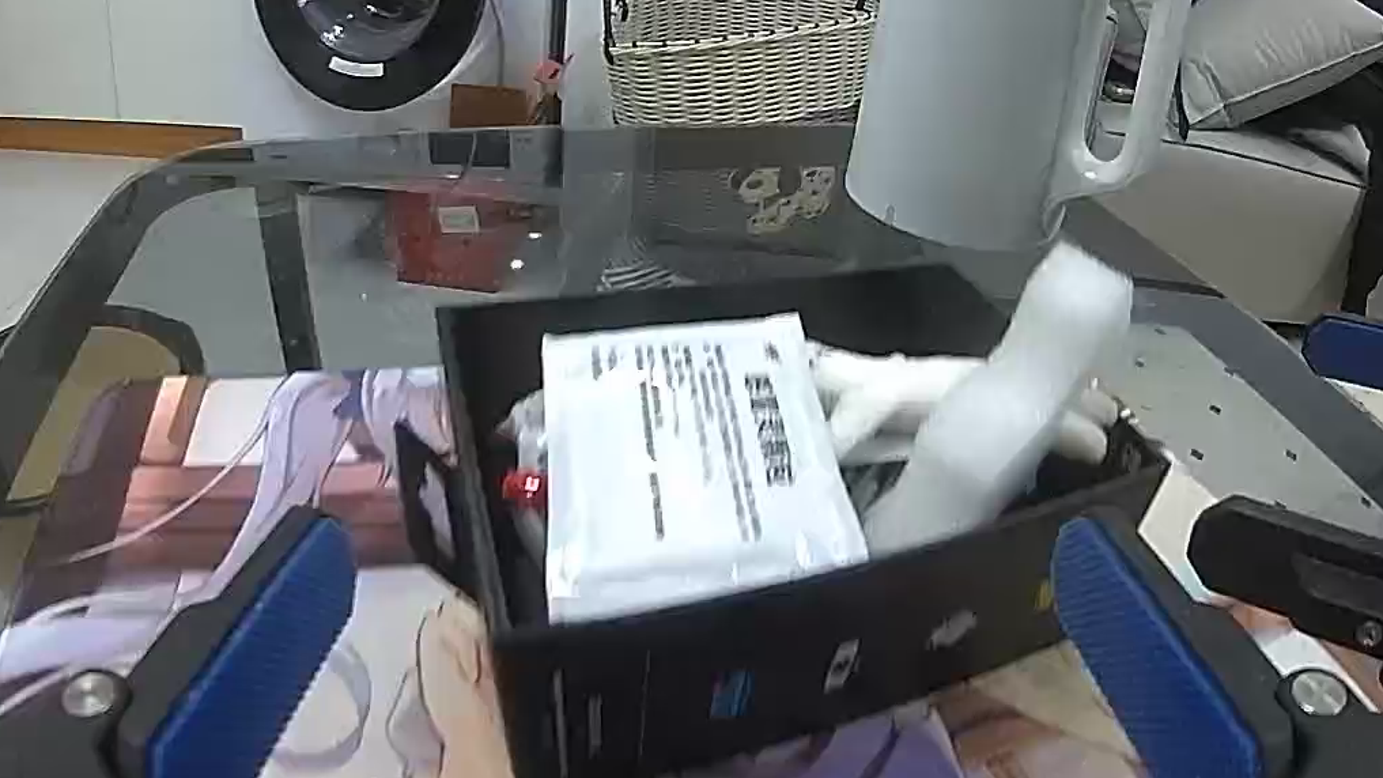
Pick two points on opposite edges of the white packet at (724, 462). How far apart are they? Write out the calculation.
Physical span ≈ 6.8 cm
Edges: (549, 480), (833, 452)
Span in the image = sqrt((833 - 549)^2 + (480 - 452)^2) = 285 px
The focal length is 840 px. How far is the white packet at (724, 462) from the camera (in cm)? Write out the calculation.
Distance from the camera = focal length * physical span / span in the image = 840 * 6.8 / 285 = 20.0 cm
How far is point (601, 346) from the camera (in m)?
0.221
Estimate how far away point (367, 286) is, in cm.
38.9
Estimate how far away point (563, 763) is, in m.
0.162
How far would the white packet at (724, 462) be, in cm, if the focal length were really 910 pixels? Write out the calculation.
Distance from the camera = focal length * physical span / span in the image = 910 * 6.8 / 285 = 21.7 cm
